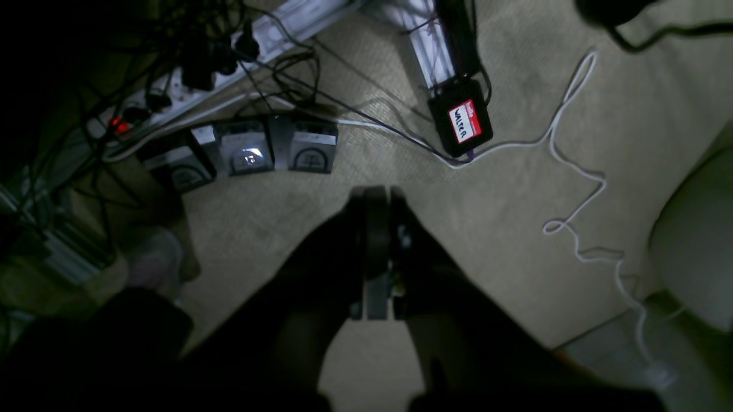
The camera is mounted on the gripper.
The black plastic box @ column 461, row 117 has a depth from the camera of 61.9 centimetres.
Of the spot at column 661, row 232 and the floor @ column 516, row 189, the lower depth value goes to the floor @ column 516, row 189.
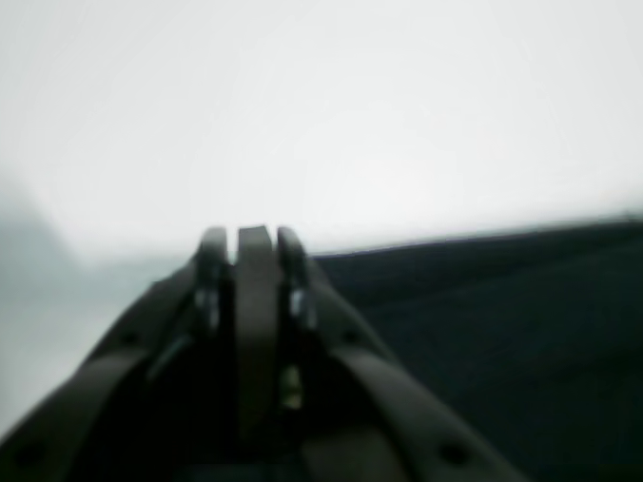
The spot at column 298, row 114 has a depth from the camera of 22.7 centimetres.
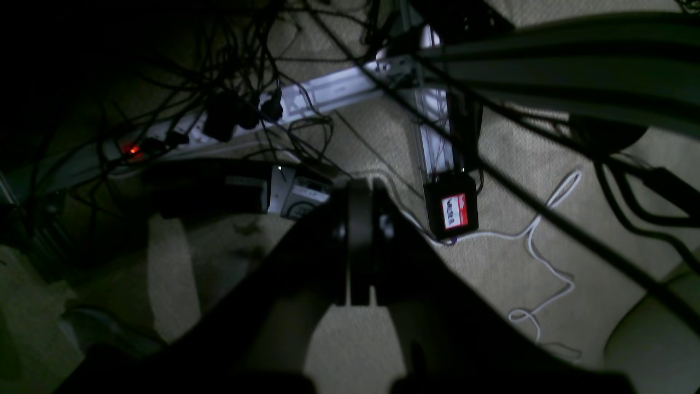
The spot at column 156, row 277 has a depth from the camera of 68.6 centimetres.
